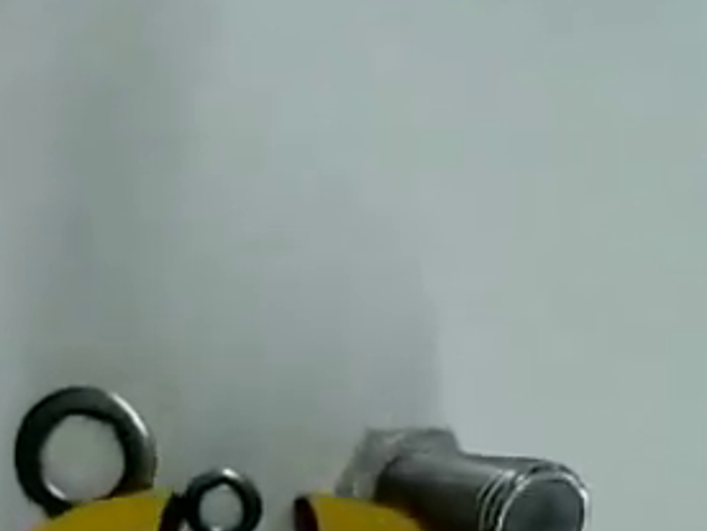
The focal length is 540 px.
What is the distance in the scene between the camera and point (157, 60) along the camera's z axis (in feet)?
0.495

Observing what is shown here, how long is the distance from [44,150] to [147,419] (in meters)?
0.082

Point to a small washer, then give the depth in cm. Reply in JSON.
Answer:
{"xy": [219, 511], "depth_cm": 11.9}

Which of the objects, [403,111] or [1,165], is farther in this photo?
[403,111]

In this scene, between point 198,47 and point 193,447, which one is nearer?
point 193,447

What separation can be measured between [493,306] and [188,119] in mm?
102

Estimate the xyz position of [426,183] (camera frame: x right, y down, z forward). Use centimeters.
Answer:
(2.2, -2.4, 15.8)

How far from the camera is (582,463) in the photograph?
0.145m

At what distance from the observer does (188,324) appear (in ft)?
0.428

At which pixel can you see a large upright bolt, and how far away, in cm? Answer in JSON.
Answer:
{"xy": [477, 511], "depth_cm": 7.2}

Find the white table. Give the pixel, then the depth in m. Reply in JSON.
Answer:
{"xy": [400, 98], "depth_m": 0.165}

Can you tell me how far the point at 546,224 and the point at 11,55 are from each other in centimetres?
18.0

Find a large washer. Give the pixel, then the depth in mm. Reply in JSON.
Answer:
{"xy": [85, 447], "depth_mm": 115}

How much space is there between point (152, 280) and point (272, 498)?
2.48 inches

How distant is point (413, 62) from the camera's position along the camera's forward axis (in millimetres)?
171

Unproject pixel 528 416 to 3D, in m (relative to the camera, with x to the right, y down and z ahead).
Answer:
(0.051, 0.041, 0.145)

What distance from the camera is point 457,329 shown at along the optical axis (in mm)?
147

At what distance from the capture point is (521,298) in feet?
0.506

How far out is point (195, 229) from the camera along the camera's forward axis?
5.43 inches

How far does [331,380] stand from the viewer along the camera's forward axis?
135mm
